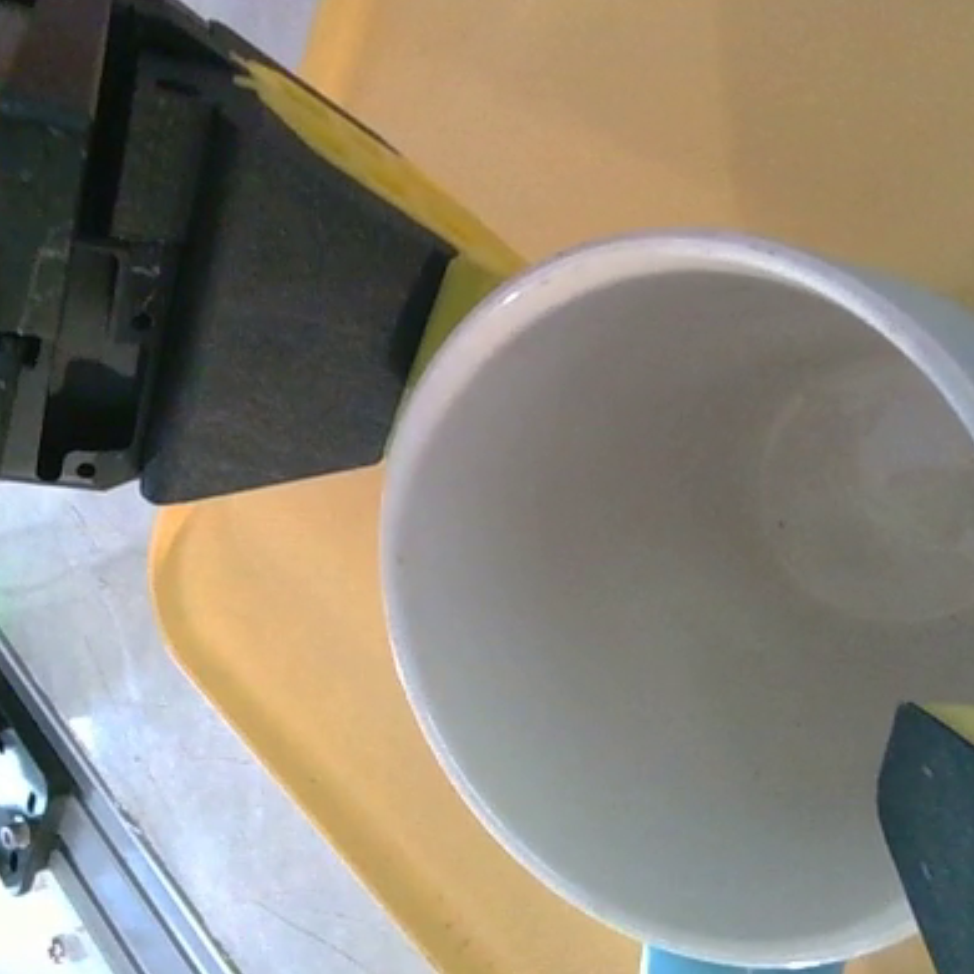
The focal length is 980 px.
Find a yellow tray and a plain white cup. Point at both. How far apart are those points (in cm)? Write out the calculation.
Yellow tray: pixel (611, 31), depth ≈ 22.8 cm
Plain white cup: pixel (728, 496), depth ≈ 19.1 cm
Gap across the image ≈ 10.6 cm
Depth gap = 22.8 - 19.1 = 3.7 cm
Straight-line distance = √(gap across the image² + depth gap²) = √(10.6² + 3.7²) = 11.2 cm
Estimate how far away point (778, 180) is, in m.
0.203
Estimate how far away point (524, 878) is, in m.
0.250
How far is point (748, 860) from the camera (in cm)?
12.0
